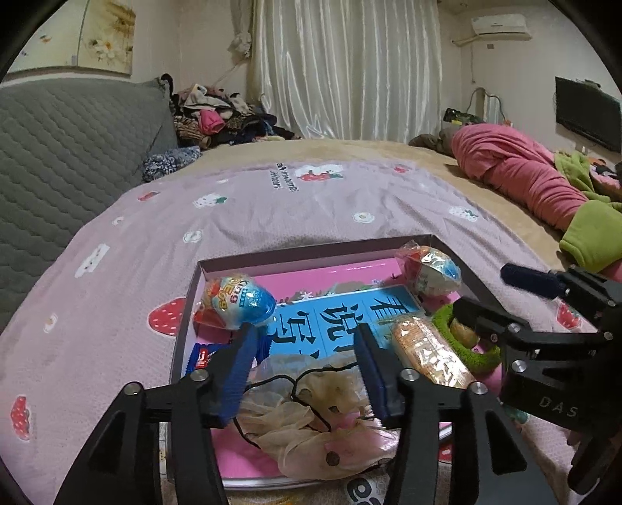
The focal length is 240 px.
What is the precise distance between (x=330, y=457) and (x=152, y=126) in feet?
4.54

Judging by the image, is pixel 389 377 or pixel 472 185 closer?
pixel 389 377

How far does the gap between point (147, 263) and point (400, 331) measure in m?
0.33

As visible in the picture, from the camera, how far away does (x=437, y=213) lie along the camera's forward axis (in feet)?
1.31

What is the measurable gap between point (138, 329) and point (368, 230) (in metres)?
0.33

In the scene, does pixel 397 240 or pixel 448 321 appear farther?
pixel 397 240

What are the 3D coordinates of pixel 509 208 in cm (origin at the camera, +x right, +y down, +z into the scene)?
(57.7, -16.3, 48.9)

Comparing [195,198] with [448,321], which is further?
[195,198]

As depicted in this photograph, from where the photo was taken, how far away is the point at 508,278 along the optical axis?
0.466ft

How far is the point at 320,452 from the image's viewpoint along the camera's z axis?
9.2 cm

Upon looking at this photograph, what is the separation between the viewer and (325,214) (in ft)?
1.26

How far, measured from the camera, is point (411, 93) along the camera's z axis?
2.03m

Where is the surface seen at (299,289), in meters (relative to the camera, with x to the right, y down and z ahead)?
(-0.008, 0.025, 0.258)

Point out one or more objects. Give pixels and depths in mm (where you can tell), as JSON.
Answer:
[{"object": "blue cookie packet", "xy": [202, 356], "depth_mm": 163}, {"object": "lilac strawberry-print blanket", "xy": [272, 202], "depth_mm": 430}, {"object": "black cord", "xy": [295, 397]}]

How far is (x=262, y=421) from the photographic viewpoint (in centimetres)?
11.2

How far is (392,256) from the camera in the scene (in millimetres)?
297

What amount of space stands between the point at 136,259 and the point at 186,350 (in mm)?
214

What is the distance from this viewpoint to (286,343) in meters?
0.20
